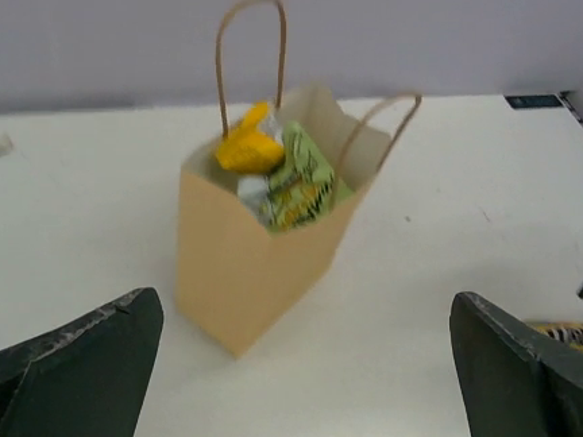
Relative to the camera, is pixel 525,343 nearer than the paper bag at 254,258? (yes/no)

Yes.

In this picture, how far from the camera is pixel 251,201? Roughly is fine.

Estimated at 39 cm.

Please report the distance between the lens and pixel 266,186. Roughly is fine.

The depth is 39 cm.

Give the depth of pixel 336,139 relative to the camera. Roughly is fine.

43 cm.

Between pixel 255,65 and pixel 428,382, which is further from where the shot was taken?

Looks like pixel 255,65.

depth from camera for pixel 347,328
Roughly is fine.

About 54 cm from the camera.

